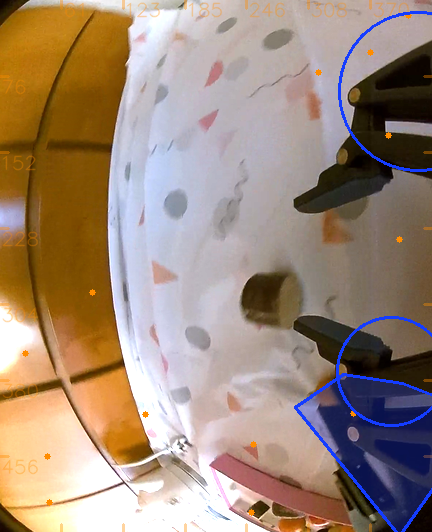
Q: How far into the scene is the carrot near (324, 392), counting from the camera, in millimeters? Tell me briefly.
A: Its depth is about 119mm.
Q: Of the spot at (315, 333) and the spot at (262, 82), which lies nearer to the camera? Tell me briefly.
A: the spot at (315, 333)
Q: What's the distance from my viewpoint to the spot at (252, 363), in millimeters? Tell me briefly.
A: It's about 180mm away.
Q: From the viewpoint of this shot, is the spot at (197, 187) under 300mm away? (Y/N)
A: Y.
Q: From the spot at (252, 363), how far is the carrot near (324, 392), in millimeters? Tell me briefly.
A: roughly 73mm
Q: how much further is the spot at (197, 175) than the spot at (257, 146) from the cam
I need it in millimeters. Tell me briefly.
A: Roughly 49mm.
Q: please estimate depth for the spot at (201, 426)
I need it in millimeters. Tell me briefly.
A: Somewhere near 244mm.
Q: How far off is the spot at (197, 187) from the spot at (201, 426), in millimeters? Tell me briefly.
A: roughly 291mm
